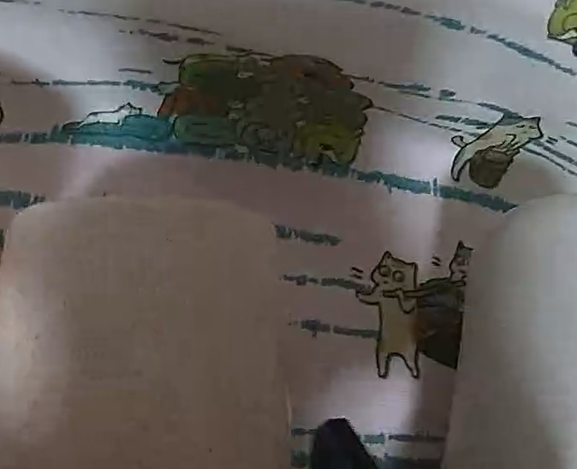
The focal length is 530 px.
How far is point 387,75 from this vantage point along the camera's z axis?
0.151 metres

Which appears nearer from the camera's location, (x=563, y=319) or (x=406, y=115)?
(x=563, y=319)

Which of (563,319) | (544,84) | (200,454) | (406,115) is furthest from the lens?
(406,115)

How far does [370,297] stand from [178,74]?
0.095 metres

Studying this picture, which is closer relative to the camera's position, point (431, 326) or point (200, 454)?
point (200, 454)

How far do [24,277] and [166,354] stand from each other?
0.033 metres

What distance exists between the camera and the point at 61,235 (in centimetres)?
9.7

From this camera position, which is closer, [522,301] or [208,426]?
[208,426]

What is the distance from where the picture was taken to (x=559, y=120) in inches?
6.27

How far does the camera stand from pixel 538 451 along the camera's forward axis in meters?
0.118

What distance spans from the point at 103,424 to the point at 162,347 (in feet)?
0.057

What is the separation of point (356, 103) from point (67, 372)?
124 mm

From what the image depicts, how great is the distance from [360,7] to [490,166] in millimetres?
103

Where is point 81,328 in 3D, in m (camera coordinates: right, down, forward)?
(-0.037, 0.017, 0.089)

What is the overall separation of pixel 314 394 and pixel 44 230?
0.098 metres

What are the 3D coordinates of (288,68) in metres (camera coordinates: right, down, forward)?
(0.002, -0.049, 0.152)

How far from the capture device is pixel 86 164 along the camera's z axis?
174mm

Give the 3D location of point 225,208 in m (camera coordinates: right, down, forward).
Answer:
(-0.013, -0.005, 0.110)

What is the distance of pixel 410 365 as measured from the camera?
16.9 centimetres

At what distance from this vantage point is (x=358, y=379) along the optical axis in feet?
0.536

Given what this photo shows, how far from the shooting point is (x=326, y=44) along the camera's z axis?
140 mm

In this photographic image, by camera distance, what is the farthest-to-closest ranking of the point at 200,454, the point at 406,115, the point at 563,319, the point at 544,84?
the point at 406,115 → the point at 544,84 → the point at 563,319 → the point at 200,454

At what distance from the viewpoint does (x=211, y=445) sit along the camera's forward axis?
86 millimetres
